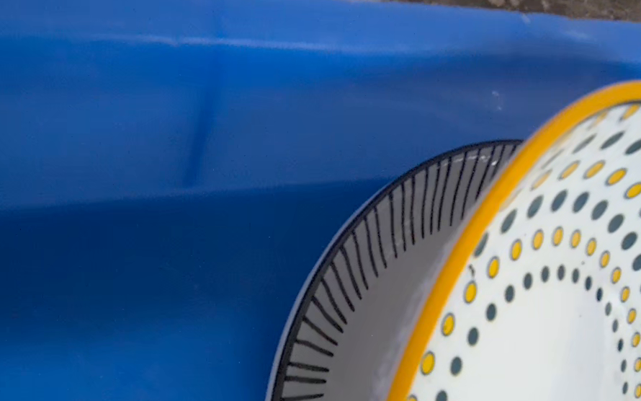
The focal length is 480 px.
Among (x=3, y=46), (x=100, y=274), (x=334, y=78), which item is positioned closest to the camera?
(x=3, y=46)

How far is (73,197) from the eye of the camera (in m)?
0.164

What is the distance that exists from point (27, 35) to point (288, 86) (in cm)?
5.2

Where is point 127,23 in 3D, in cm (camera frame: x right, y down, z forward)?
(-3.5, -2.9, 9.5)

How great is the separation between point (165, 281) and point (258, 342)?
0.040m

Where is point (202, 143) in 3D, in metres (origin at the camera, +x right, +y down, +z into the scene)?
(-0.033, -0.014, 0.143)

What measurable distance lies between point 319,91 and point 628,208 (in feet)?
0.354

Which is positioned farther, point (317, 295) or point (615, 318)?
point (615, 318)

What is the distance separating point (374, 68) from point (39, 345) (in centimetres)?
13.2

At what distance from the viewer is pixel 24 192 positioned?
0.153m

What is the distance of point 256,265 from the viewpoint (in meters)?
0.186

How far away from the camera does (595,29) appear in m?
0.140

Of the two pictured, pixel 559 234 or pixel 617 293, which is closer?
pixel 559 234

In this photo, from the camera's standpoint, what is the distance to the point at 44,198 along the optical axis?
6.34 inches

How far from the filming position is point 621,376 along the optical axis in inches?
6.87

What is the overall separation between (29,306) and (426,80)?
138 millimetres

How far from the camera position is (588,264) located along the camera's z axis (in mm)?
157

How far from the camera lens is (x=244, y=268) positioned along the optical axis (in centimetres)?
18.4

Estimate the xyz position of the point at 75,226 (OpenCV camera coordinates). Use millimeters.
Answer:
(-82, 9, 168)

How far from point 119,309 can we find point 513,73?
142 millimetres

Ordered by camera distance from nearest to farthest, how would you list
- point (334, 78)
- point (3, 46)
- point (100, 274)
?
point (3, 46) → point (334, 78) → point (100, 274)

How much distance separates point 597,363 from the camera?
16.6cm

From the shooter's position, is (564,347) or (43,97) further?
(564,347)
